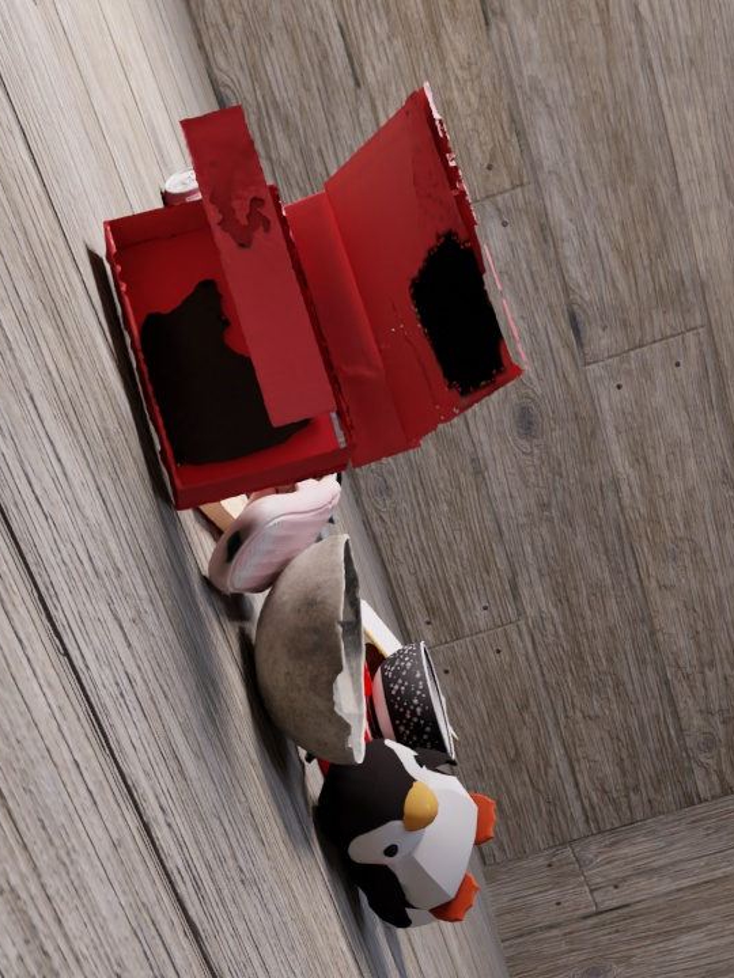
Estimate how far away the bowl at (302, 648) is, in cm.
97.2
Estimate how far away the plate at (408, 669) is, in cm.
140.5
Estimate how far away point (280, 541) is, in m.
0.956
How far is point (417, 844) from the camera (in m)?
1.017
